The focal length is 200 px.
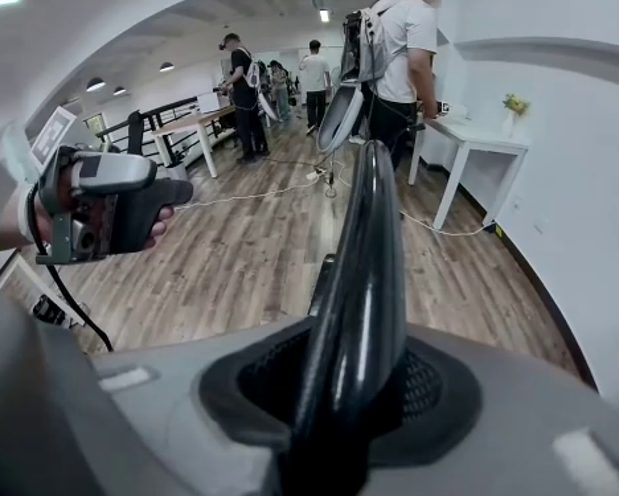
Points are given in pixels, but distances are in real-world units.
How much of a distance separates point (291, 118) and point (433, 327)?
5.61 m

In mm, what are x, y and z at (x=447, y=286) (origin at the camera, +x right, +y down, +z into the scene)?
(848, 267, 1067)

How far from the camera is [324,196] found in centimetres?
190.5

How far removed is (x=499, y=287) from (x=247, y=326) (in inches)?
62.01

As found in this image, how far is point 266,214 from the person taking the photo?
5.890 ft

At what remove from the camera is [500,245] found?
3.830 ft

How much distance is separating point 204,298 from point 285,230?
764 mm

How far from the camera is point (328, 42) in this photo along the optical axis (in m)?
4.02

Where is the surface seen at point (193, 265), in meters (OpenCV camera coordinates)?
(-0.882, 0.146, 1.472)

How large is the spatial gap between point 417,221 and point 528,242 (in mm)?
891

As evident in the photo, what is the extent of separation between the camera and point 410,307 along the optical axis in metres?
1.03

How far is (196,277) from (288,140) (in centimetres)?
292.0

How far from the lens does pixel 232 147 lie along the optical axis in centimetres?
342.4

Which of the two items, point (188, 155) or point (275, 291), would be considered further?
point (188, 155)

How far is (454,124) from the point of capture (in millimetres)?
1030

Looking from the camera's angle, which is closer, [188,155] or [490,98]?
[490,98]

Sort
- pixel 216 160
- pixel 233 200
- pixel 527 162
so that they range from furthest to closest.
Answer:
pixel 216 160
pixel 233 200
pixel 527 162

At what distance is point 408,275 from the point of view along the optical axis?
3.847ft

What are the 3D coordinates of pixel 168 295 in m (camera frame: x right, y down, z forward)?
(-0.989, 0.351, 1.301)

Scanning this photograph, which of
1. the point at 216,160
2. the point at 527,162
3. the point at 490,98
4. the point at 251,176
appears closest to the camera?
the point at 527,162

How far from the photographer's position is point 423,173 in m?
2.03

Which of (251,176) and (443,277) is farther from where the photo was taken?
(251,176)

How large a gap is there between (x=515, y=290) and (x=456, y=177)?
2.884ft
